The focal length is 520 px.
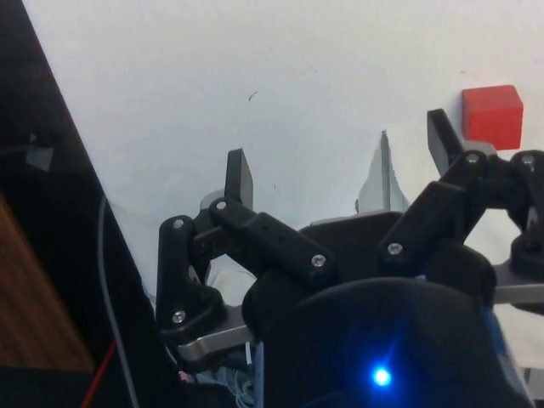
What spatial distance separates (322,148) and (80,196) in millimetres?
1260

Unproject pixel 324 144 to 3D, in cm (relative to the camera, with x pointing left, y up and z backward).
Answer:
(-6.0, 8.1, -61.0)

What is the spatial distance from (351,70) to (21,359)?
0.931 m

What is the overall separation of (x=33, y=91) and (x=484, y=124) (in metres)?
1.474

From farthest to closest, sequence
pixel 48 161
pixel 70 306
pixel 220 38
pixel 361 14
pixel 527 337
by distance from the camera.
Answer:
pixel 48 161 > pixel 70 306 > pixel 527 337 > pixel 220 38 > pixel 361 14

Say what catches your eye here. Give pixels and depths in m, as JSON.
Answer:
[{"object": "cube", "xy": [492, 117], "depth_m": 0.504}]

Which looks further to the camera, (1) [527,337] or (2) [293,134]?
(1) [527,337]

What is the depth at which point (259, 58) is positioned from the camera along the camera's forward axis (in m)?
0.561

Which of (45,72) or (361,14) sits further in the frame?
(45,72)

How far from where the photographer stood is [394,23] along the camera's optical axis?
515 mm

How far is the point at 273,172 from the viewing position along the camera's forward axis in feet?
2.124

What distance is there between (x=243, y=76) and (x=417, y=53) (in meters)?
0.187

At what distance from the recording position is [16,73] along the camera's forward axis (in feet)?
5.174

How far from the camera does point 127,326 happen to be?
1.121 m

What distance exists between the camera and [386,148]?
1.960 feet

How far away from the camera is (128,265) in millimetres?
1253

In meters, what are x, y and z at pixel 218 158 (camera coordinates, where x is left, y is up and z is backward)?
(0.069, 0.069, -0.649)

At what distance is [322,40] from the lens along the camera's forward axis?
0.537 meters
